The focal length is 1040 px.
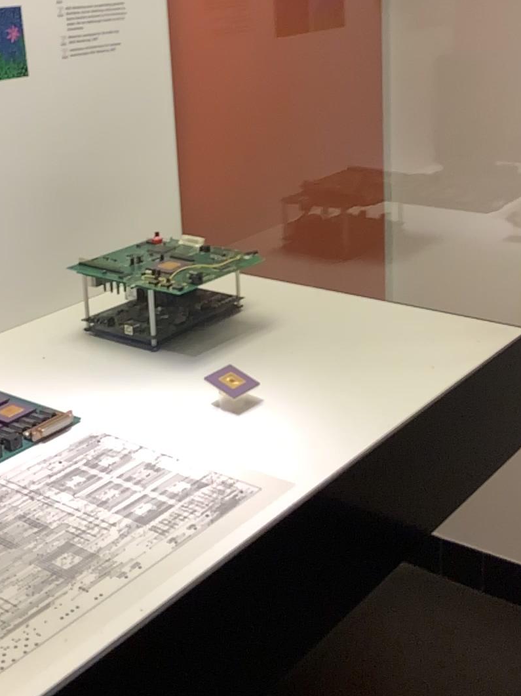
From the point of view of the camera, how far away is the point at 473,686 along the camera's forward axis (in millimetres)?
2045

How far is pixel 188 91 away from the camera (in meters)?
1.61

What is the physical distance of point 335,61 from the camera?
75.5 inches

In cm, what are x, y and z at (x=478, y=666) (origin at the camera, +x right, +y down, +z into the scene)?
(42, 61, 210)

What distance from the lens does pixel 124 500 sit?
37.4 inches

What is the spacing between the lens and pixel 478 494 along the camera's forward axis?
2.25 m

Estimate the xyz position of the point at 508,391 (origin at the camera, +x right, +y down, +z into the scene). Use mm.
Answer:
(302, 52, 1285)

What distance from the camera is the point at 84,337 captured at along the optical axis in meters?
1.35

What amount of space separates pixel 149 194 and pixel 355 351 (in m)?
0.49

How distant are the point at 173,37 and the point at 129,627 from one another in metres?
1.02

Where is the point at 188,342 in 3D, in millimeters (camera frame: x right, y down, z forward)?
(-90, -8, 1307)

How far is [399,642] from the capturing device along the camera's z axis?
2.16 metres

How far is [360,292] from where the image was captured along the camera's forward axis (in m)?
1.54

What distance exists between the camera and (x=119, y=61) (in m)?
1.45
